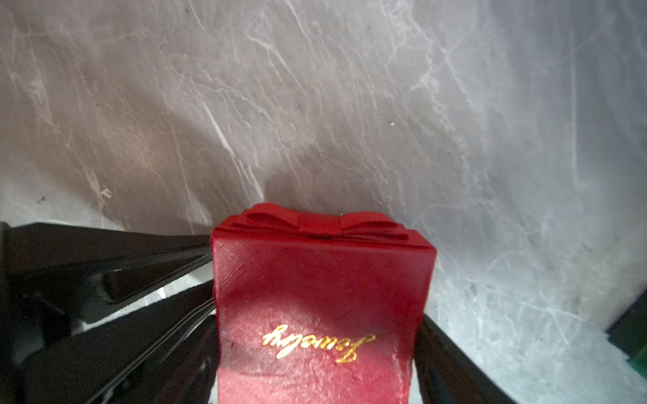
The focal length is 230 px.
sideways + vertical offset from gripper axis to the lid located at (322, 297)
[inches] Answer in a sentence.
Shift it 0.1 inches right and 0.7 inches up.
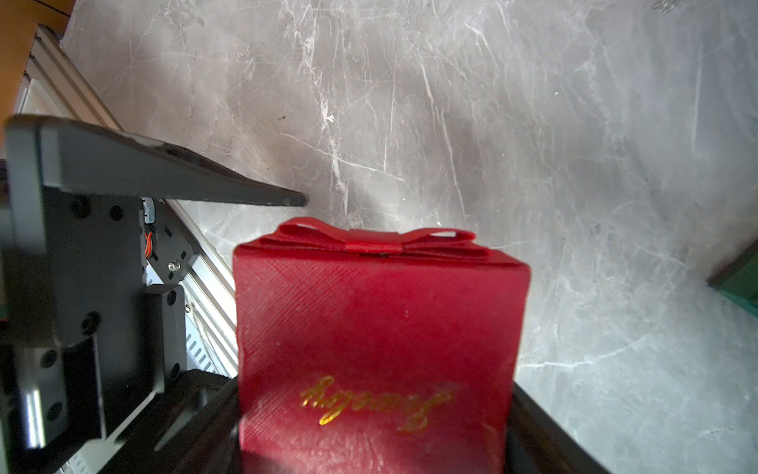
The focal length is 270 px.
sideways + vertical offset from gripper axis to the bow located at (378, 239)
[inches] Answer in a sentence.
Shift it 0.1 inches right and 2.0 inches up.
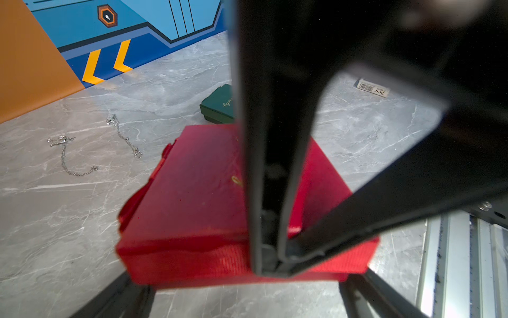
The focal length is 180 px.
sideways + vertical offset from gripper axis to the green box located at (218, 106)
[inches] Answer in a sentence.
Shift it 2.2 inches left and 0.6 inches up.
